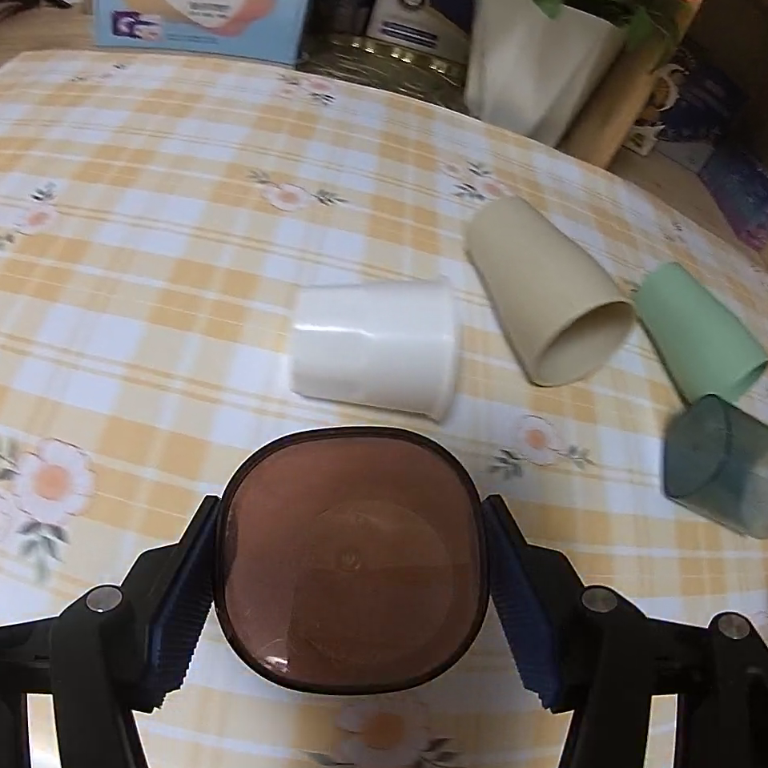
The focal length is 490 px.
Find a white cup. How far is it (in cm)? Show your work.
Location: (375, 348)
Endpoints: (290, 330), (460, 354)
Size in the image = √((460 - 290)² + (354 - 330)²) = 172 px
Physical size ≈ 7.0 cm
Depth = focal length × physical size / size in the image = 490 × 7.0 / 172 = 19.9 cm
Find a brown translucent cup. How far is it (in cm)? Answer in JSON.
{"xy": [351, 556], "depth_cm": 9.4}
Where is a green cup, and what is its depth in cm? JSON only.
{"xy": [703, 336], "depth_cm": 26.9}
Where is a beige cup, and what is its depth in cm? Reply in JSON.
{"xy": [551, 296], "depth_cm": 23.5}
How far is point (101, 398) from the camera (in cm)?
20.8
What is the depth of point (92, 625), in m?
0.063
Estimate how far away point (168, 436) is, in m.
0.208
